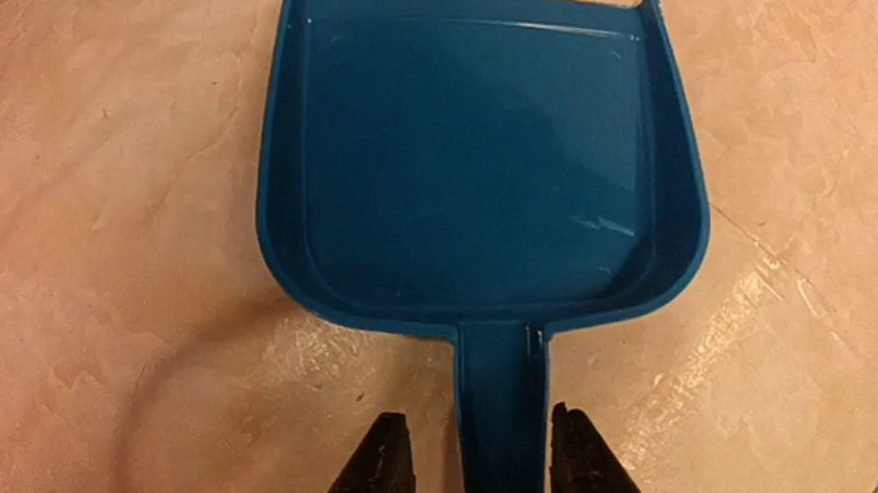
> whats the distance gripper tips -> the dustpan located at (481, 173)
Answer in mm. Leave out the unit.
77
